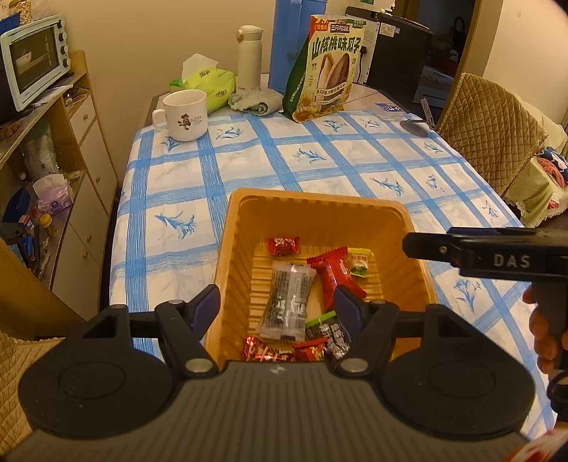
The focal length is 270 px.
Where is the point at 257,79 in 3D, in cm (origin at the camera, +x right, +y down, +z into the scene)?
(-5.6, -40.8, 66.3)

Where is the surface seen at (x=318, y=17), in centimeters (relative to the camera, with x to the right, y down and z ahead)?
(7.6, -37.8, 37.2)

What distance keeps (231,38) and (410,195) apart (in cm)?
102.5

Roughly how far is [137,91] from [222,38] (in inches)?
18.04

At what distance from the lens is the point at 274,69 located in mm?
601

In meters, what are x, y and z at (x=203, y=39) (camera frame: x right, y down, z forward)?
(-0.319, -0.803, 0.918)

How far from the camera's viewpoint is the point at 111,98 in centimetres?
97.4

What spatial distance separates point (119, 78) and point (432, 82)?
3608 mm

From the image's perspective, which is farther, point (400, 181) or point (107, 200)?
point (107, 200)

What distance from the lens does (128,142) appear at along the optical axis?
116.3 cm

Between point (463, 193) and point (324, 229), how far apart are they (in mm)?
368

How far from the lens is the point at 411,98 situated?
1.030m

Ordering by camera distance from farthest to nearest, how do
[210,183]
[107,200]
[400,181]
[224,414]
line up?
[107,200] > [400,181] > [210,183] > [224,414]

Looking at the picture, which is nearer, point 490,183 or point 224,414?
point 224,414

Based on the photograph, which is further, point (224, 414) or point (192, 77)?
point (192, 77)

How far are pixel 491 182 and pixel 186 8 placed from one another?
1.414 meters

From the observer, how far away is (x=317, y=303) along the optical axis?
0.281 metres

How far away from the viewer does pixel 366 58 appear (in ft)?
2.942

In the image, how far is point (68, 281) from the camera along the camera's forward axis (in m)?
0.646

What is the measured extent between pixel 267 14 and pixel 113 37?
0.684m

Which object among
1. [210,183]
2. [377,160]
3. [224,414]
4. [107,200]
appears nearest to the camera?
[224,414]

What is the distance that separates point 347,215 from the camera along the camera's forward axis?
0.307m

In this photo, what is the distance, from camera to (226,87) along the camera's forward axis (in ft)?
1.803
